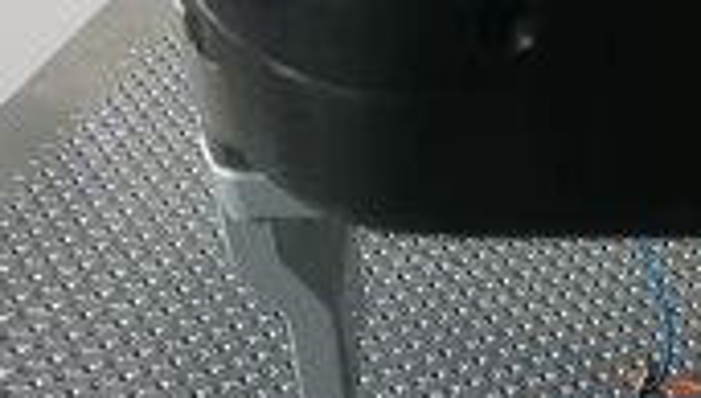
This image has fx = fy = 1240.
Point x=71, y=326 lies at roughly 0.711 m from the camera.
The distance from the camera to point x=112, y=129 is 0.882 m.
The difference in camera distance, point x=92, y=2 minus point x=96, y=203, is 0.942 m.
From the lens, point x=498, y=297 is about 0.761 m away.
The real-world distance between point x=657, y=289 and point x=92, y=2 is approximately 1.157 m.
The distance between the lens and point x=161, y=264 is 0.764 m.
